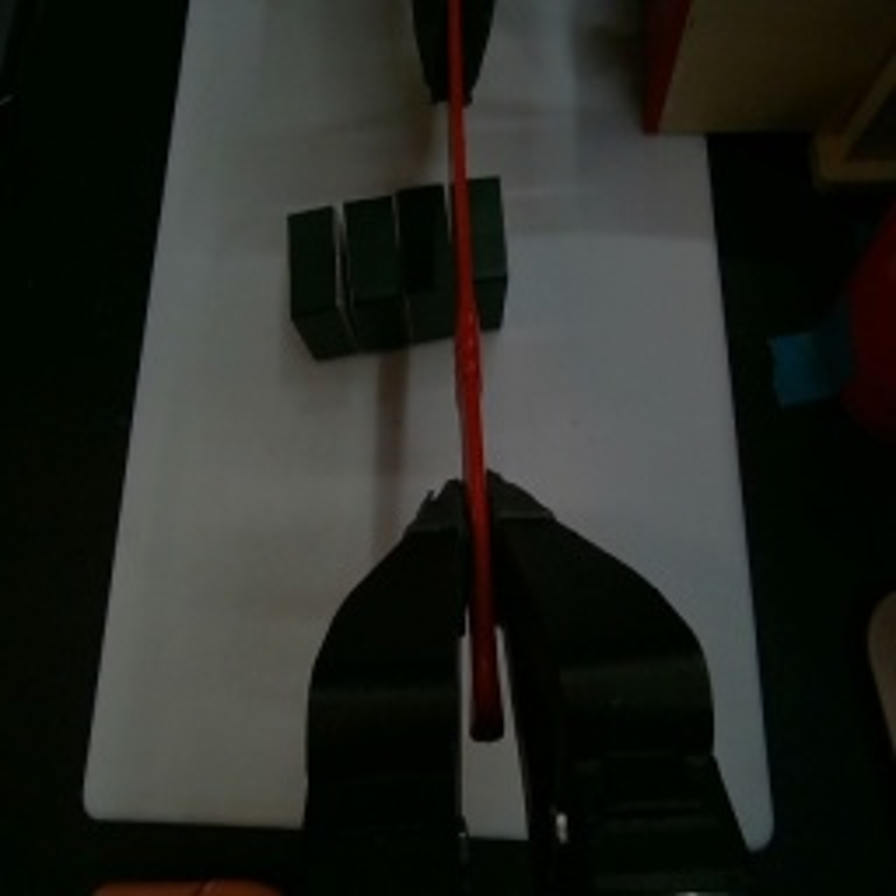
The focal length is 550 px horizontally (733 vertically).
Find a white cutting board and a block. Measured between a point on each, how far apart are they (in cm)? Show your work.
White cutting board: at (267, 481), depth ≈ 23.7 cm
Block: at (316, 253), depth ≈ 21.5 cm
Offset in the image plane ≈ 7.3 cm
Depth offset = 23.7 − 21.5 = 2.2 cm
Distance = √(offset in the image plane² + depth offset²) = √(7.3² + 2.2²) = 7.6 cm
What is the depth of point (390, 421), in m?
0.239
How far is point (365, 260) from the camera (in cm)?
21.2
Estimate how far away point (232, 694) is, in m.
0.222
